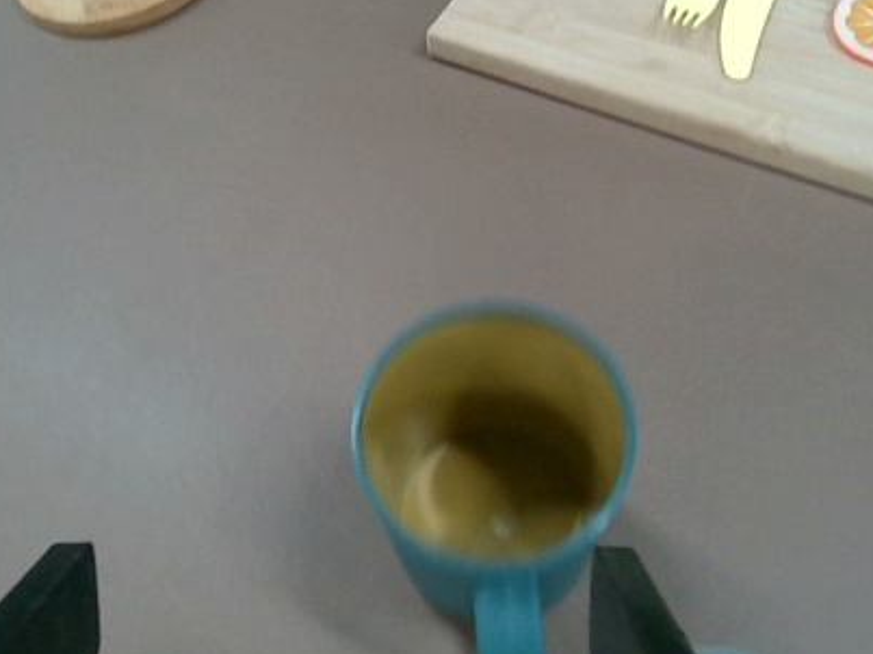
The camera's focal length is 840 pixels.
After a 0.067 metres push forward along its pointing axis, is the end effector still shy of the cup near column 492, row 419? Yes.
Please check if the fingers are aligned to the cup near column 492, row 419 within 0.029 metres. No.
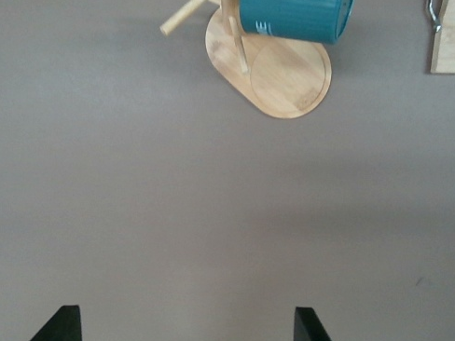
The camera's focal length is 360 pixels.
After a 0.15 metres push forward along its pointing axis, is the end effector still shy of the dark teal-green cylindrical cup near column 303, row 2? Yes.
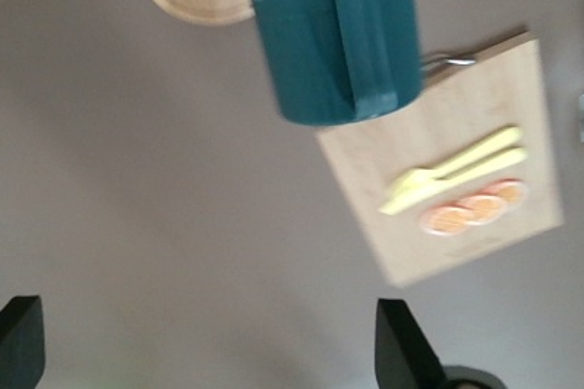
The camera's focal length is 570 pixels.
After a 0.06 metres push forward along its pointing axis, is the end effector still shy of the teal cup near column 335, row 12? No.
